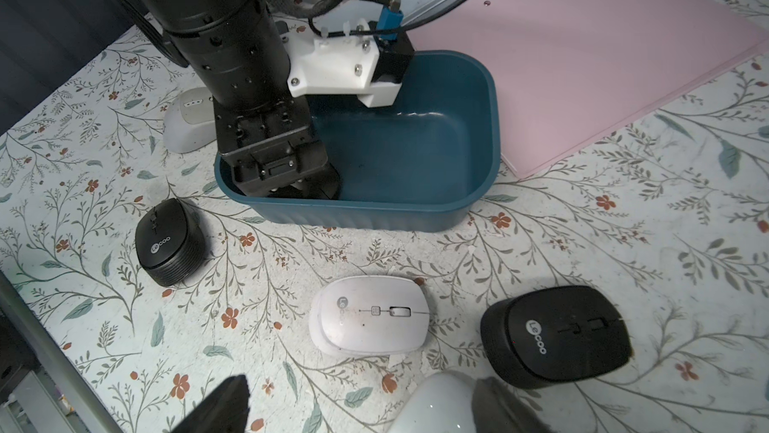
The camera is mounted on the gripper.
With respect to the gripper, is the pink folder located on the left or on the right?

Hmm, right.

With respect to the gripper, is the black mouse at (x=552, y=334) located on the left or on the right?

Hmm, right.

If the gripper moves 0.1 m in the direction it points, is it still short of the black mouse at (x=552, y=334), or not?

no

How far am I from the white mouse at (x=368, y=317), measured at the fingertips in m?

Looks like 0.125 m.

Does the hand have to go higher or lower in its camera image to point at the pink folder?

Looks like up.

gripper pushed 0.54 m where it points... still short of the pink folder?

no

